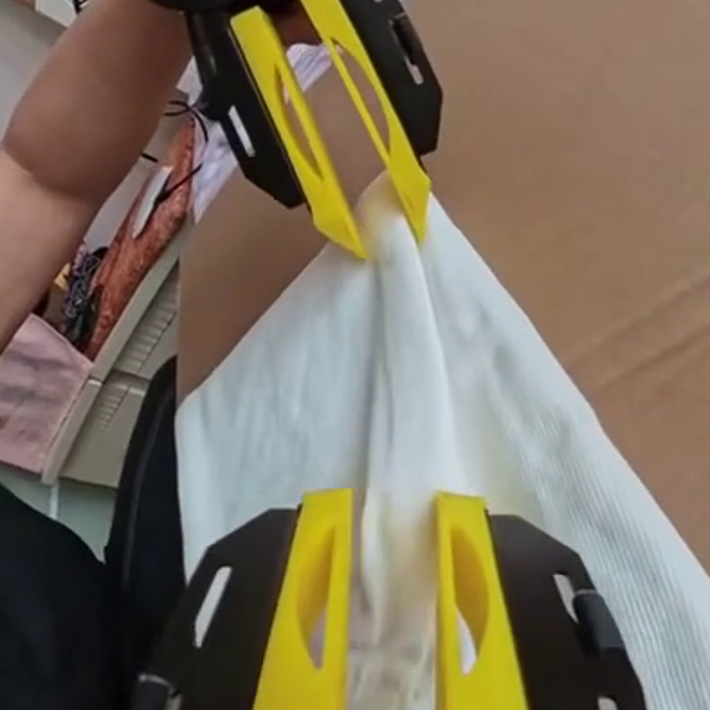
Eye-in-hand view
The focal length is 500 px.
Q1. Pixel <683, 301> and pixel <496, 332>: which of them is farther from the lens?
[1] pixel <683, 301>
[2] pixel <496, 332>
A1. [2] pixel <496, 332>

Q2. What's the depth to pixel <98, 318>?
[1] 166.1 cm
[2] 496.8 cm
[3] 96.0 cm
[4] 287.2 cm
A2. [1] 166.1 cm

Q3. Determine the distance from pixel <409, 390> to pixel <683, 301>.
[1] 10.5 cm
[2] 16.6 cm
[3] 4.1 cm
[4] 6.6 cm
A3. [2] 16.6 cm

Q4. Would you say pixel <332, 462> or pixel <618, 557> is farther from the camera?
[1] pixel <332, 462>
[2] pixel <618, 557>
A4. [1] pixel <332, 462>

